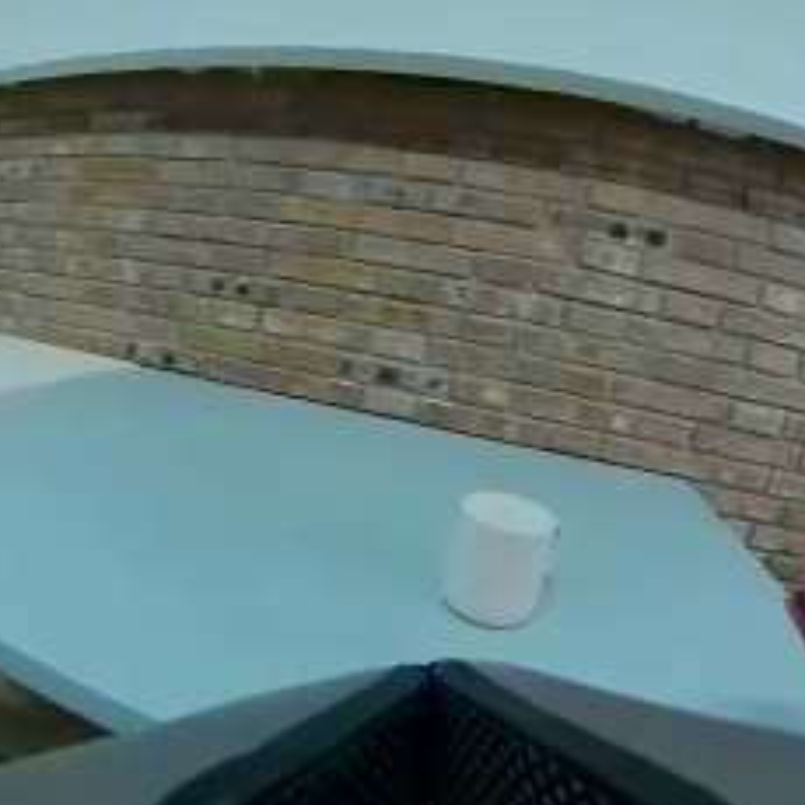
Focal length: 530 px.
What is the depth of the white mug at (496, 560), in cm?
40.9
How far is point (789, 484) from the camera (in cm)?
84.6
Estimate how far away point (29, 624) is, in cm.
28.9
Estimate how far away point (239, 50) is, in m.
0.799
